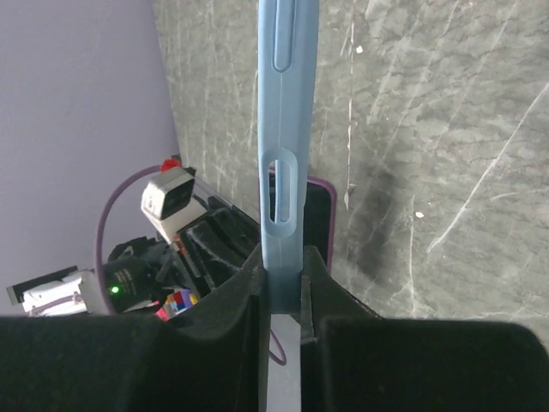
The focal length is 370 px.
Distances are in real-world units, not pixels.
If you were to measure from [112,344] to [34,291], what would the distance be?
650 mm

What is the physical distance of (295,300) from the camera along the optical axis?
0.118 meters

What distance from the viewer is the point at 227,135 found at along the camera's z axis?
0.563m

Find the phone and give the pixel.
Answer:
(321, 225)

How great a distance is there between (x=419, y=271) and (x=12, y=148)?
0.697m

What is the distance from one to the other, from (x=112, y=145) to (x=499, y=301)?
2.357 ft

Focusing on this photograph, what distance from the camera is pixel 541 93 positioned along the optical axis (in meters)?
0.194

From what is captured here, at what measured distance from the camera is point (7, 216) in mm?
707

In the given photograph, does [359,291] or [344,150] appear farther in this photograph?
[359,291]

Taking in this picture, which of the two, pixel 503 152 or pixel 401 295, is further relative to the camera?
pixel 401 295

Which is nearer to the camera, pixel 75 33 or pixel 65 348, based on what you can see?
pixel 65 348

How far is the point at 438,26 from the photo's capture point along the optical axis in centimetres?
23.3

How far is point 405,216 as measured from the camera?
1.013 feet

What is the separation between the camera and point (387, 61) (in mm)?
277

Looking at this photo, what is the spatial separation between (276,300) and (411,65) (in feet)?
0.709

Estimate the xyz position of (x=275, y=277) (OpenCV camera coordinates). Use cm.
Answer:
(0.1, 2.2, 11.5)

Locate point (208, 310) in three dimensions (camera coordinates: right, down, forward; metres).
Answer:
(-0.014, 0.023, 0.084)

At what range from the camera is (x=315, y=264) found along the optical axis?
0.116 meters
